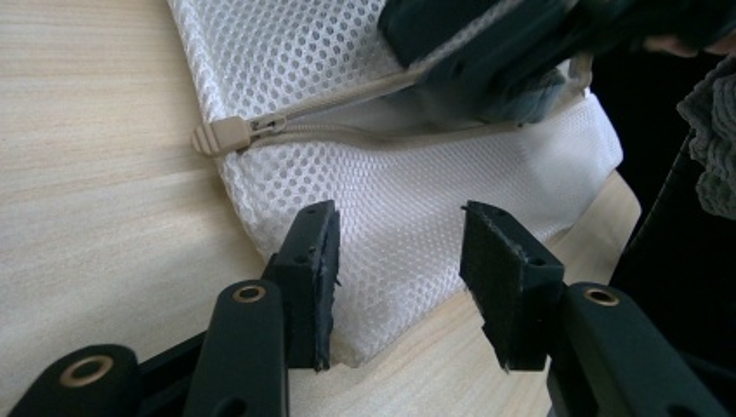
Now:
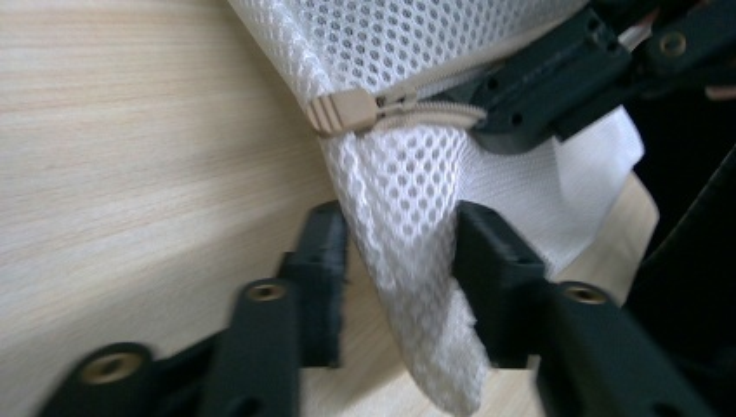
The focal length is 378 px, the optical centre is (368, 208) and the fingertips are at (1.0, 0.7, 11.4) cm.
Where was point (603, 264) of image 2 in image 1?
[584, 250]
